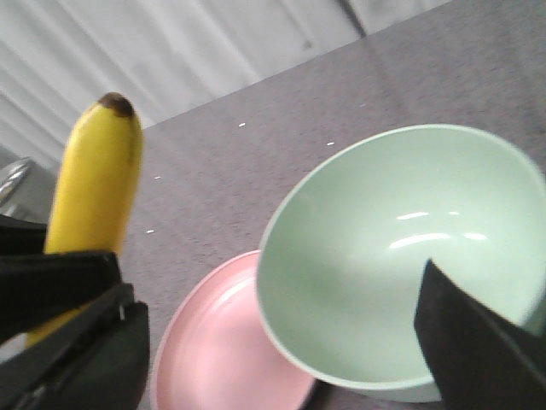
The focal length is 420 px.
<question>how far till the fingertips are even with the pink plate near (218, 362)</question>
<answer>231 millimetres</answer>
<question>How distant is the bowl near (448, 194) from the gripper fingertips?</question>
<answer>262 millimetres</answer>
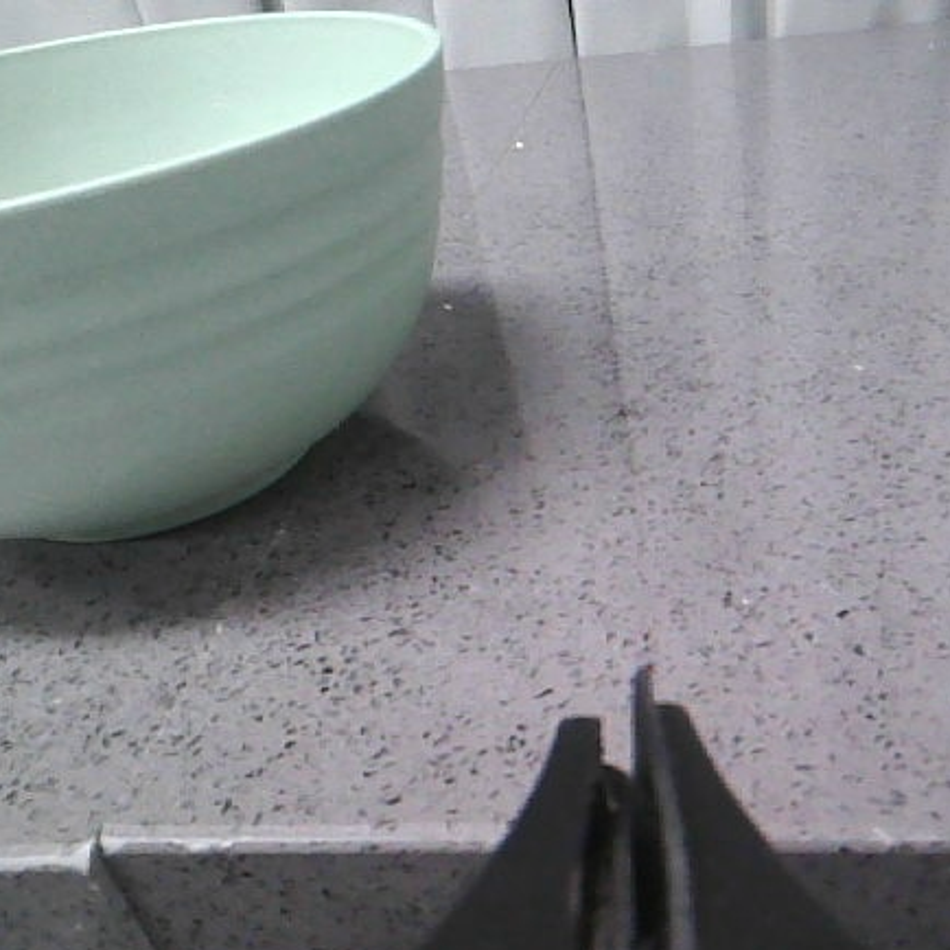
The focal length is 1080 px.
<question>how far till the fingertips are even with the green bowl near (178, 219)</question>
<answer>101 millimetres</answer>
